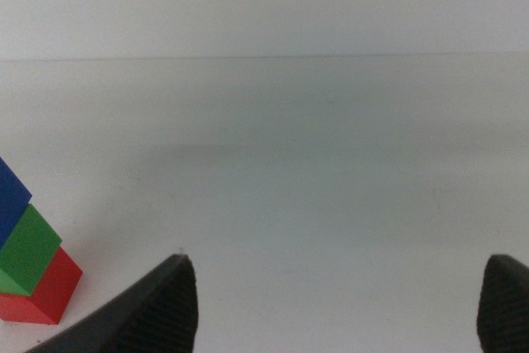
From the wrist camera view, how far is the small matte dark blue cube at pixel (x=5, y=194) from the fingertips, in centimetres?
Answer:
Around 30.0 cm
From the wrist camera view, how far is the green cube at pixel (x=15, y=266) from the fingertips, in centimetres?
Answer:
Around 30.6 cm
From the wrist camera view, how far is the red cube at pixel (x=37, y=307) from the fingertips, in centimetres?
Answer:
Around 33.3 cm
